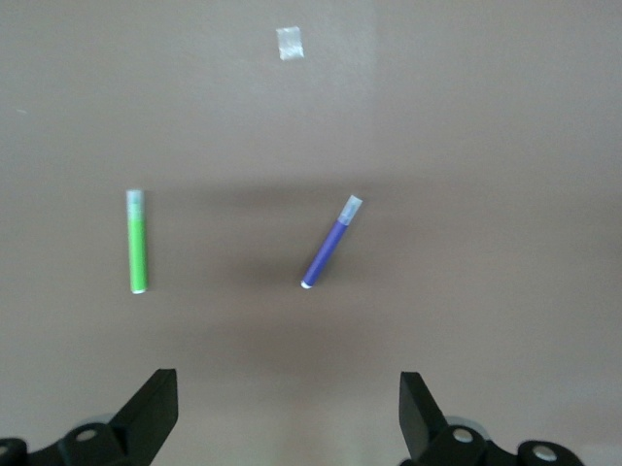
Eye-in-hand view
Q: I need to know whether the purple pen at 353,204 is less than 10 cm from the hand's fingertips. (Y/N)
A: N
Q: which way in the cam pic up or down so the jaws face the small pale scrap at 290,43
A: up
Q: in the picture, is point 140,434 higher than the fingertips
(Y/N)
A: N
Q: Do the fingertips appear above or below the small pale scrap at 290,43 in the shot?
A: below
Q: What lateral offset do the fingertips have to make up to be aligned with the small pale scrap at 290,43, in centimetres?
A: left by 1.6
